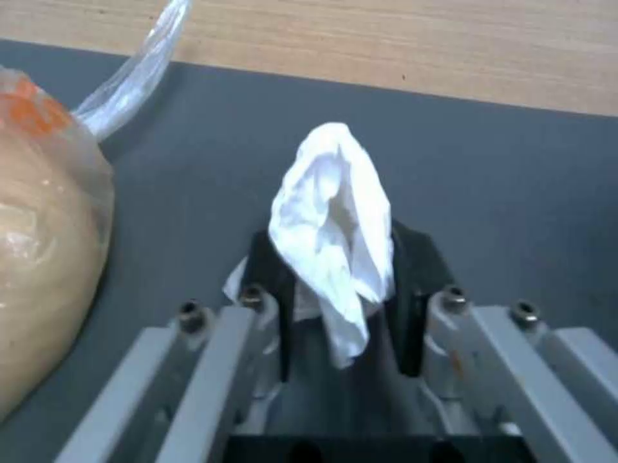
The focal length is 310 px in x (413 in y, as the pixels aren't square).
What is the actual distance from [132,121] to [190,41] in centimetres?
7.6

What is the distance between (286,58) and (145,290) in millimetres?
155

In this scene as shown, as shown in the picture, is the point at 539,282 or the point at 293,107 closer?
the point at 539,282

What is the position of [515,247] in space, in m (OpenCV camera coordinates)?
(0.100, 0.004, 0.152)

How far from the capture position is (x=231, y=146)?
0.551 feet

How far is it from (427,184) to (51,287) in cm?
16.6

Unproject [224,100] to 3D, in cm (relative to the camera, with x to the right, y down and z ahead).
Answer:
(-5.1, -6.1, 18.8)

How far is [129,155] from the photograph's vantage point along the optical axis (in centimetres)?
15.7

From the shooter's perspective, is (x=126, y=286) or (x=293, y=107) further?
(x=293, y=107)

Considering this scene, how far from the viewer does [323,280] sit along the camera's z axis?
0.320ft

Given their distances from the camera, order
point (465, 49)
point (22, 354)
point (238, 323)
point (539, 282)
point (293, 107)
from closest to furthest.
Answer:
point (238, 323) → point (22, 354) → point (539, 282) → point (293, 107) → point (465, 49)

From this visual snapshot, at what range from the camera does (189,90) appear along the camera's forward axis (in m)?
0.190

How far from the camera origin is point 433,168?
0.574 feet

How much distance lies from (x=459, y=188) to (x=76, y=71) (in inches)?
9.00

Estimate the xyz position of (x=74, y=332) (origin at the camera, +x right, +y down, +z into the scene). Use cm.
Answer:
(-8.7, 2.7, 11.5)

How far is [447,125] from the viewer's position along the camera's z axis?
0.646ft

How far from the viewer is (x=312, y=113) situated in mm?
189

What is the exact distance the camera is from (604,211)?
0.560 ft

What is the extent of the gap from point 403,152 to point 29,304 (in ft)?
0.564

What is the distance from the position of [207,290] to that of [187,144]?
0.071 meters

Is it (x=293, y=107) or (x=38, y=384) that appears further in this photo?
(x=293, y=107)

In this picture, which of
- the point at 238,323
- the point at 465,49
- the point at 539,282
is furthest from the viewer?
the point at 465,49

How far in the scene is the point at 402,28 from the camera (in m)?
0.267
